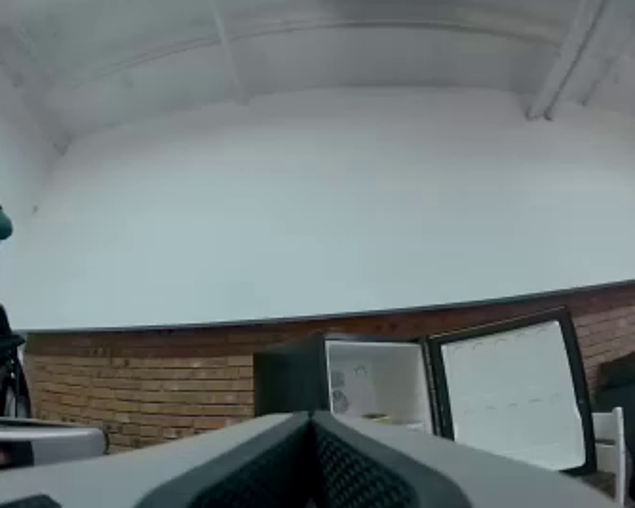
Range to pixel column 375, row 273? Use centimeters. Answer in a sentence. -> From where the picture was taken, pixel column 375, row 273 is about 136cm away.
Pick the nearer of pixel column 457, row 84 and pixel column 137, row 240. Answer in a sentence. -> Looking at pixel column 457, row 84 and pixel column 137, row 240, what sits nearer the lens is pixel column 137, row 240.
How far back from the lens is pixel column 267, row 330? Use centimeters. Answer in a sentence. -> In camera coordinates, pixel column 267, row 330 has a depth of 136cm.
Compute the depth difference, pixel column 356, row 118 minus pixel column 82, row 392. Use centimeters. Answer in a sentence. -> Pixel column 356, row 118 sits deeper in the scene than pixel column 82, row 392, by 55cm.
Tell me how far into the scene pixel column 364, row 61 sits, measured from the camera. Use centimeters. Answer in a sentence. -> Looking through the camera, pixel column 364, row 61 is about 181cm away.
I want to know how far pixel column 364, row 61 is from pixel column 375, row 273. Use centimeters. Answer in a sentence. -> Pixel column 364, row 61 and pixel column 375, row 273 are 150cm apart.
